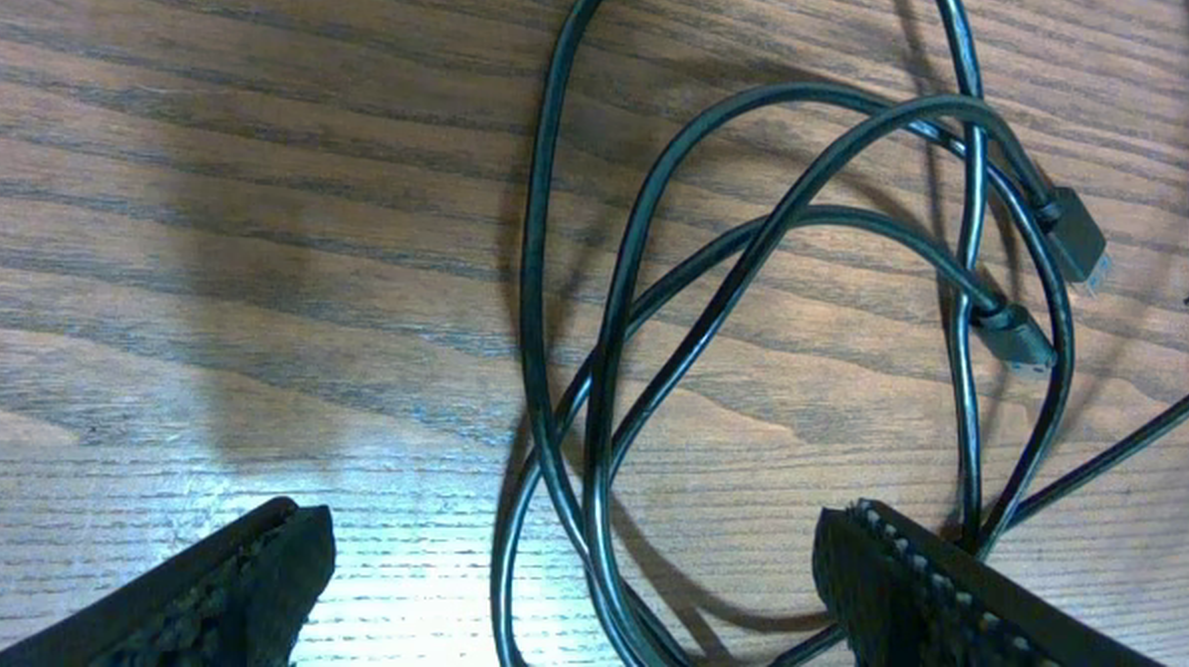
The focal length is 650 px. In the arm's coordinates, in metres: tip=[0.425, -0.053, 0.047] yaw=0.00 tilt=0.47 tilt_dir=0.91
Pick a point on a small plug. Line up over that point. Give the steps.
Small plug: pixel (1008, 331)
Going straight down, the gripper lands at: (503, 436)
Gap right in the image ≈ 0.137 m
Gap up in the image ≈ 0.021 m
Image right, in the arm's axes = (cos(yaw), sin(yaw)) = (cos(0.00), sin(0.00)) = (1.000, 0.000)
Image up, in the arm's axes = (-sin(yaw), cos(yaw)) = (0.000, 1.000)
Move = gap right · image right + gap up · image up = 0.137 · (1.000, 0.000) + 0.021 · (0.000, 1.000) = (0.137, 0.021) m
Target = tip + move = (0.425, -0.053) + (0.137, 0.021) = (0.562, -0.032) m
Length of the move = √(0.137² + 0.021²) = 0.139 m
Lined up before the move (within 0.02 m)? 0.139 ≥ 0.02, so no
